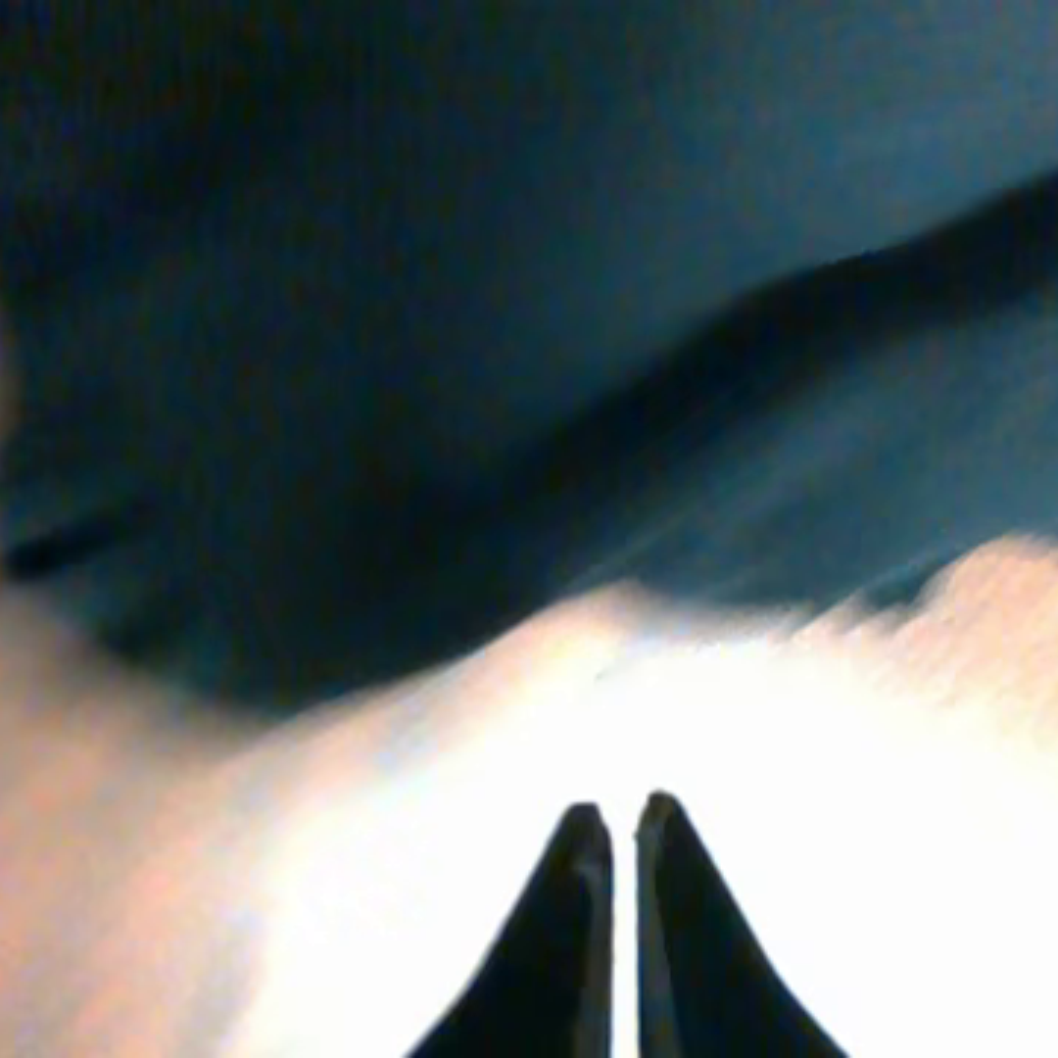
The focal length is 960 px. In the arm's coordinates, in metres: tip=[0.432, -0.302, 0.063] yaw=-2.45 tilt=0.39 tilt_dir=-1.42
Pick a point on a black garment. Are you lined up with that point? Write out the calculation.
Black garment: at (721, 298)
Where the gripper would land: (533, 692)
Gap right in the picture ~ 0.031 m
Gap up in the picture ~ 0.067 m
Picture right, in the arm's axes = (cos(yaw), sin(yaw)) = (cos(-2.45), sin(-2.45)) = (-0.770, -0.638)
Picture up, in the arm's axes = (-sin(yaw), cos(yaw)) = (0.638, -0.770)
Move = gap right * picture right + gap up * picture up = 0.031 * (-0.770, -0.638) + 0.067 * (0.638, -0.770) = (0.019, -0.071) m
Goal = tip + move = (0.432, -0.302) + (0.019, -0.071) = (0.451, -0.373) m
Distance to move = sqrt(0.019**2 + (-0.071)**2) = 0.073 m
Lined up (within 0.02 m)? 0.073 >= 0.02, so no
